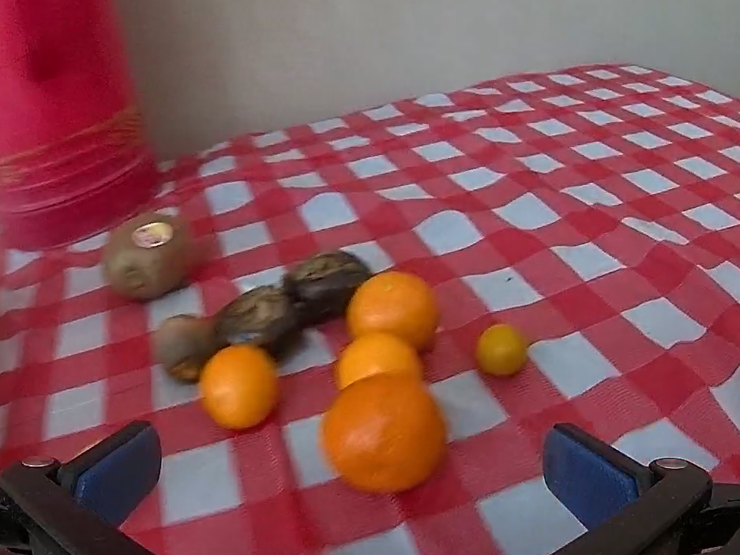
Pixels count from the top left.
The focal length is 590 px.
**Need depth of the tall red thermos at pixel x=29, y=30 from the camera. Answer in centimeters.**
32.2 centimeters

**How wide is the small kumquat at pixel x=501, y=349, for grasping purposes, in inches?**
0.8 inches

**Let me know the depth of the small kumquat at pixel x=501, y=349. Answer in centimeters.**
23.2 centimeters

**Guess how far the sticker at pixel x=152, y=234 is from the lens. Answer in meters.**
0.311 meters

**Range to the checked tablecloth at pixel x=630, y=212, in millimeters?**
339 millimeters

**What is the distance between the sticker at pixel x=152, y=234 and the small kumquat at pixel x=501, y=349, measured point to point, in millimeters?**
195 millimeters

